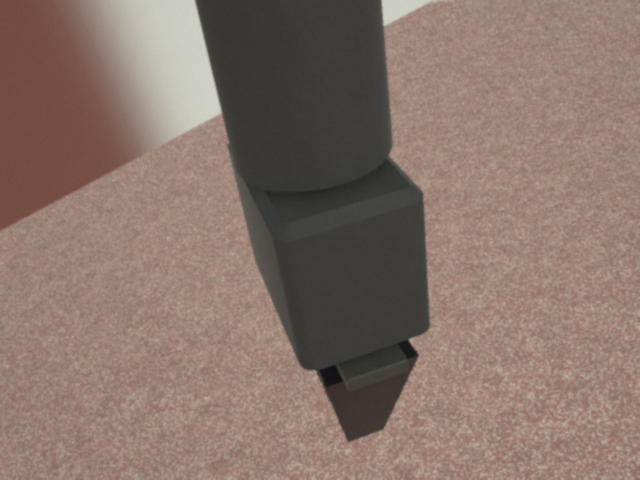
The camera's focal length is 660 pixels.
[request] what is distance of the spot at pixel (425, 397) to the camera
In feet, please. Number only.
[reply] 5.5
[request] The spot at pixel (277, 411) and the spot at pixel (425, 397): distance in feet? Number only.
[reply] 1.3
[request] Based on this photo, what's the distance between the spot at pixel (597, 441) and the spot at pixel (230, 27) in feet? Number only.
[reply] 4.9
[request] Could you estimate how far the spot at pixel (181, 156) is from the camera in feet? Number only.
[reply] 12.6
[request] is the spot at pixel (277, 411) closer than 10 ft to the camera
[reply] Yep
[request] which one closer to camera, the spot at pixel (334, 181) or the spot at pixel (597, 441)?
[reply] spot at pixel (334, 181)
